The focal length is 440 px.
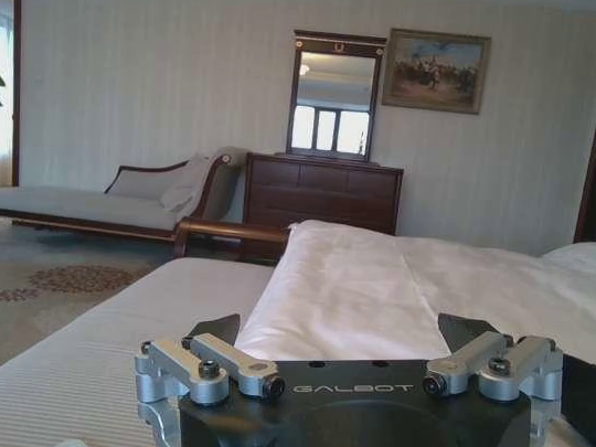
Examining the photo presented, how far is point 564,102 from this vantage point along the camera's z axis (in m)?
3.40

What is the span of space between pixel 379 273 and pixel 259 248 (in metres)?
2.30

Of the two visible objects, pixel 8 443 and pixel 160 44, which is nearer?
pixel 8 443

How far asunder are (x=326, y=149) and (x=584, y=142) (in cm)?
210.7

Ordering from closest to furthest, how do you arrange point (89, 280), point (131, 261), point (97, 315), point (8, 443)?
point (8, 443)
point (97, 315)
point (89, 280)
point (131, 261)

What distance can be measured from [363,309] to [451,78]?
10.428ft

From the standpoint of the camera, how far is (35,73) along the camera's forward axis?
3739 millimetres

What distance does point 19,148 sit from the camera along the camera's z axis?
383.8 cm

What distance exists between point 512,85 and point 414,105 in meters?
0.80

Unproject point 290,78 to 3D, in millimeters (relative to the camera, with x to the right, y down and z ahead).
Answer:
(-57, -1183, 3567)

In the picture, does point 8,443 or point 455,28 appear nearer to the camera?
point 8,443

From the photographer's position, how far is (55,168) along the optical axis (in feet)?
12.59

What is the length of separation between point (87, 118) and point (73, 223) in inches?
43.12

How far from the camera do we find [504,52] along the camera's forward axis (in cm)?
339.6

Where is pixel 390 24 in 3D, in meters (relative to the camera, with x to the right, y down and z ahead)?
(0.738, -1.591, 3.445)

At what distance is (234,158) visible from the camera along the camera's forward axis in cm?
300.6

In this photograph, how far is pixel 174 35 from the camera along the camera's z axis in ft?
11.82

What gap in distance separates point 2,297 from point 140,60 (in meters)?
2.22

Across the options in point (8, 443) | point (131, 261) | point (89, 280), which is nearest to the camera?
point (8, 443)

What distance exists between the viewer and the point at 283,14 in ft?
11.50

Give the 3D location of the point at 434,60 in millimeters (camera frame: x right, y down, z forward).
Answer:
(1095, -1312, 3443)

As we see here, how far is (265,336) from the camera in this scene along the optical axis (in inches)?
25.47

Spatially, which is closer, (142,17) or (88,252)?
(88,252)
